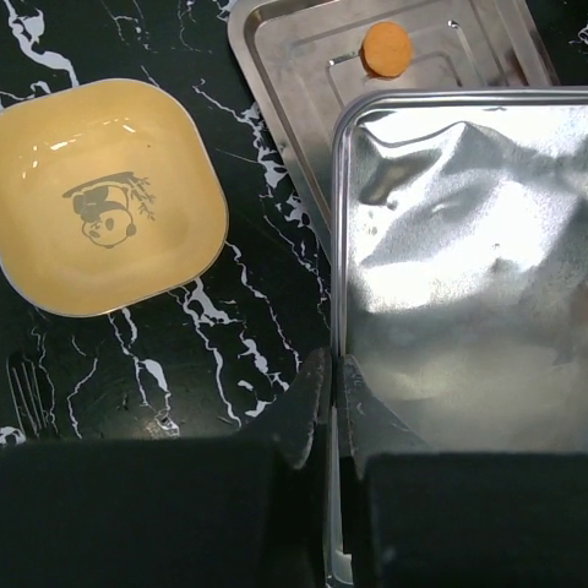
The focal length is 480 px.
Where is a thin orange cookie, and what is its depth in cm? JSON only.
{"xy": [386, 52], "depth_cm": 38.8}
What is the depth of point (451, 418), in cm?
17.5
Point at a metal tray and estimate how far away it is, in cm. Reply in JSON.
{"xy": [297, 48], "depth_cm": 37.8}
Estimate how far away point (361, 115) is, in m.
0.12
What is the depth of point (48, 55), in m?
0.34
